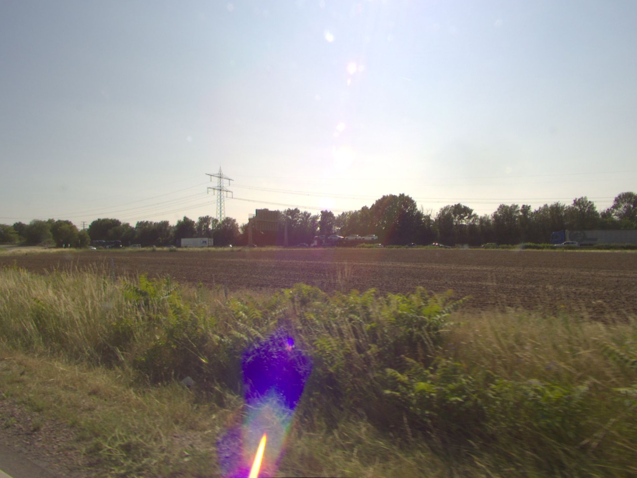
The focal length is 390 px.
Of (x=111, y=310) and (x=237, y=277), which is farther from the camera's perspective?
(x=237, y=277)

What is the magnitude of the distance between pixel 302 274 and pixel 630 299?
11.1 m

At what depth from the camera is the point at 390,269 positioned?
20536mm

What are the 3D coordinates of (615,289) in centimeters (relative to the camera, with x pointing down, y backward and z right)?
(155, -1271, 939)

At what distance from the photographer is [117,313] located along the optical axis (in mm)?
6798

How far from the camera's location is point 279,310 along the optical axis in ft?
19.4

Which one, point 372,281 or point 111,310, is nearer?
point 111,310

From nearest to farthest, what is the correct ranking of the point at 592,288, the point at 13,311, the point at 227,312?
the point at 227,312 < the point at 13,311 < the point at 592,288

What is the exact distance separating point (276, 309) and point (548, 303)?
7.48 metres

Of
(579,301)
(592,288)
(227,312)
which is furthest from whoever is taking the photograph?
(592,288)

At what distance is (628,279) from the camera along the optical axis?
16520mm

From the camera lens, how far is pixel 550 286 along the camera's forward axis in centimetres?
1344

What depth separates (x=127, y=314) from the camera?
6.14 meters

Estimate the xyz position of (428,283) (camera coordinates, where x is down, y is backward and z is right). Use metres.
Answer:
(1.54, -14.34, 3.99)

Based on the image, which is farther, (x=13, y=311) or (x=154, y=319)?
(x=13, y=311)

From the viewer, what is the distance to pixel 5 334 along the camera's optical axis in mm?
6964

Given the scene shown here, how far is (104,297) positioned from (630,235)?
9757 cm

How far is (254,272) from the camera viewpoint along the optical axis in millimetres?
17929

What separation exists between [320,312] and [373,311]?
39.4 inches

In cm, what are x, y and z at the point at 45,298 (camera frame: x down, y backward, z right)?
(114, -765, -549)

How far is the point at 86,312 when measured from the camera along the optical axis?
264 inches

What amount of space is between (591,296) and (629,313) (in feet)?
9.18

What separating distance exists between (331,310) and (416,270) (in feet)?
51.7
